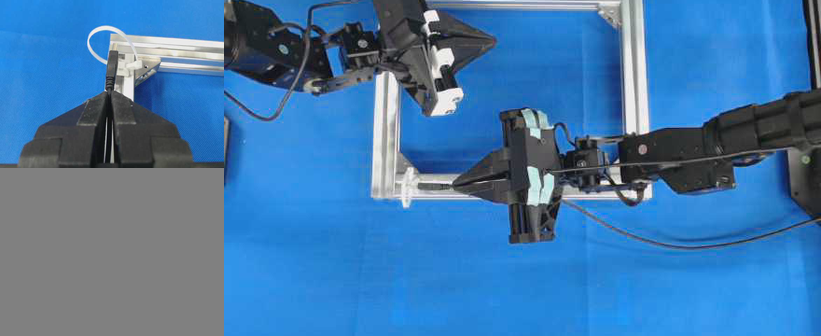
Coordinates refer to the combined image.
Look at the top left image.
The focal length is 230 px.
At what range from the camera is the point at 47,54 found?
0.880 feet

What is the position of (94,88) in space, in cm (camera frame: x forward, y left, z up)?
(24.7, 1.8, -0.1)

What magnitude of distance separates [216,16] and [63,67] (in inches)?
8.50

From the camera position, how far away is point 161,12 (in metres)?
0.310

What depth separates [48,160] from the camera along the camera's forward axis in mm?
76

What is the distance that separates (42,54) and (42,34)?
32 millimetres

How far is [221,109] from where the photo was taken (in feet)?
0.783

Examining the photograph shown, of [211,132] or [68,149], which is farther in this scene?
[211,132]

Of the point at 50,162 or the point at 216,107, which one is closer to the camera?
the point at 50,162

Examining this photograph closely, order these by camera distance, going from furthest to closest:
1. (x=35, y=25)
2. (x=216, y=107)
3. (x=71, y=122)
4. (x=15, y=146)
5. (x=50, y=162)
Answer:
(x=35, y=25)
(x=216, y=107)
(x=15, y=146)
(x=71, y=122)
(x=50, y=162)

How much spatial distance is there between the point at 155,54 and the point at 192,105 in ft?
0.217

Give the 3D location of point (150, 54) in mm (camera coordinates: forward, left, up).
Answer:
(239, -42, 34)

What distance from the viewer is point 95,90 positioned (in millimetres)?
246

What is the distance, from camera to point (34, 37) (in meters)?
0.281

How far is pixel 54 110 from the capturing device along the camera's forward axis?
232 mm

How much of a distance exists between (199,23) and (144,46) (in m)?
0.108

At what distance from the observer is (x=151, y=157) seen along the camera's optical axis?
3.04 inches
